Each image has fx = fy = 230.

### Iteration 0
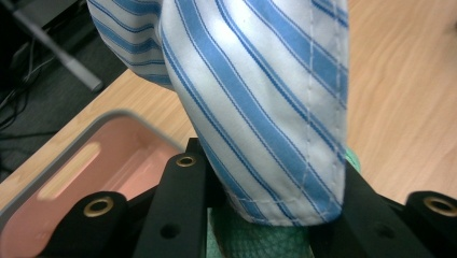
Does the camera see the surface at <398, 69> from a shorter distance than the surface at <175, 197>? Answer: No.
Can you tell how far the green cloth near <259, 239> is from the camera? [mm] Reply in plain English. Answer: Somewhere near 73 millimetres.
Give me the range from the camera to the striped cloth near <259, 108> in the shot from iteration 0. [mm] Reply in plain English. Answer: Depth: 59 millimetres.

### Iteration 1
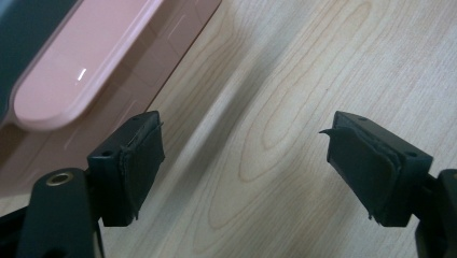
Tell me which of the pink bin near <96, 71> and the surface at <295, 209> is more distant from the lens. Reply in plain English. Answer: The surface at <295, 209>, by depth.
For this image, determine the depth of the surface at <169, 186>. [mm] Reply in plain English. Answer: The depth is 133 millimetres.
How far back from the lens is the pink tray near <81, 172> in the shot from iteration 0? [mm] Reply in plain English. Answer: Its depth is about 286 millimetres.
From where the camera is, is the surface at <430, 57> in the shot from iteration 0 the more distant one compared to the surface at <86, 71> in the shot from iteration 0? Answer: No.
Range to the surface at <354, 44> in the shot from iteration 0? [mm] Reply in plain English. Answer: Looks like 372 millimetres.
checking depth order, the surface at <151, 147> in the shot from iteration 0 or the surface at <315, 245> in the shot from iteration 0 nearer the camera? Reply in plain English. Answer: The surface at <315, 245> in the shot from iteration 0 is the nearer one.
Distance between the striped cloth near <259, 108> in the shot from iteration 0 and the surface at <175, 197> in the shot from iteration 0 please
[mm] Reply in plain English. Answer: I get 32 millimetres.
